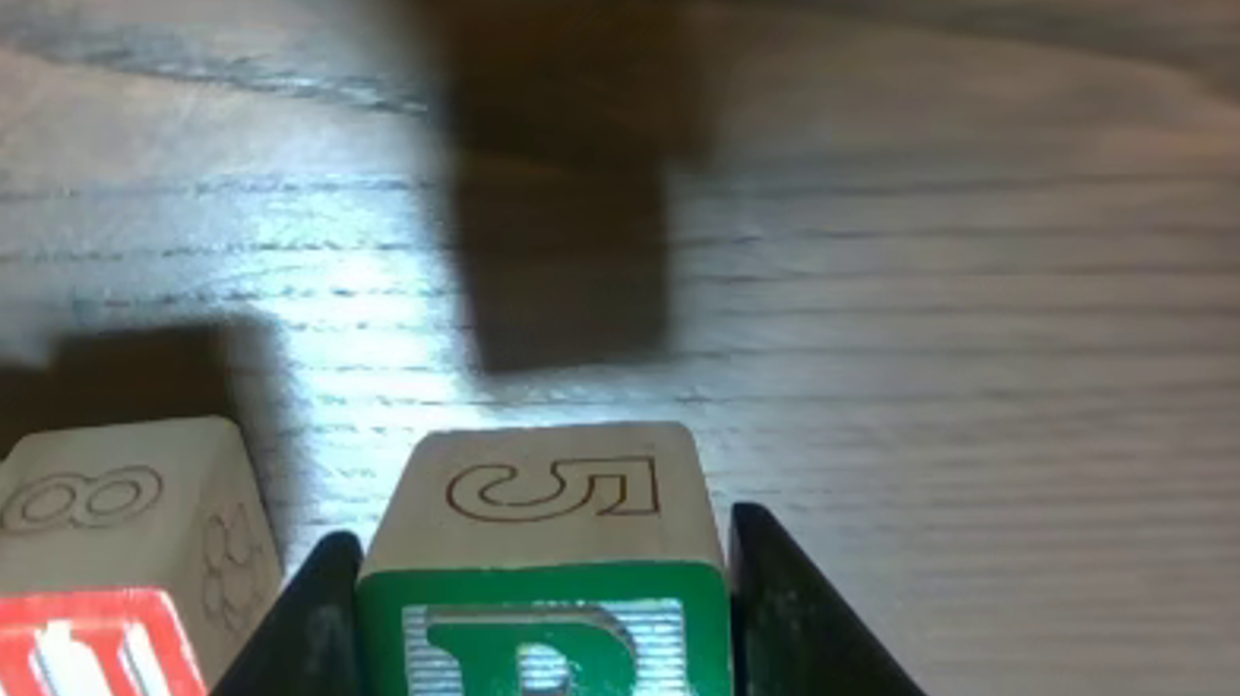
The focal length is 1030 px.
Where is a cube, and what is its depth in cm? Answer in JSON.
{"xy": [545, 602], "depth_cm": 7.9}
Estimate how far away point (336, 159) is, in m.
0.118
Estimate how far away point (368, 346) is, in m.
0.128
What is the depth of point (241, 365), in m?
0.130
